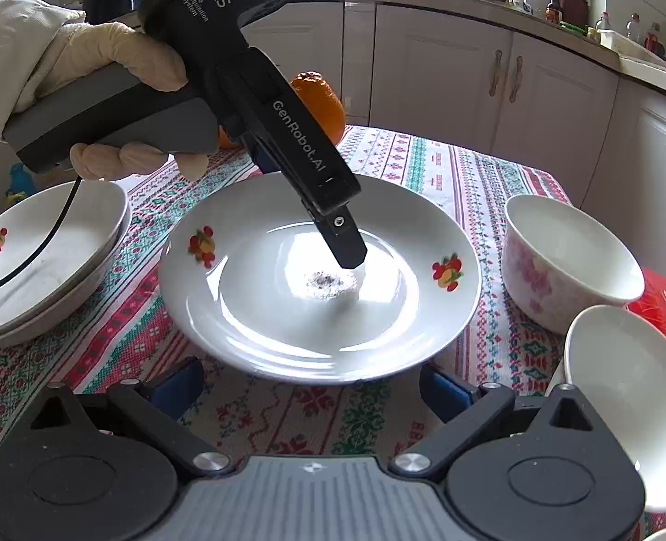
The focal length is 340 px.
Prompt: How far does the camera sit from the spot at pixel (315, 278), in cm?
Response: About 21.5cm.

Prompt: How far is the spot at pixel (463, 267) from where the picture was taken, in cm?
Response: About 19.3cm.

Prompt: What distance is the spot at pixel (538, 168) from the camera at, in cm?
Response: About 90.7cm.

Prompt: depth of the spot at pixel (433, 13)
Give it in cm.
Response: About 70.4cm.

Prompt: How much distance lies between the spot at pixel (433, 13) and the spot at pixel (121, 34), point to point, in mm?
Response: About 908mm.

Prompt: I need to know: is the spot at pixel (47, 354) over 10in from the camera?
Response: No.

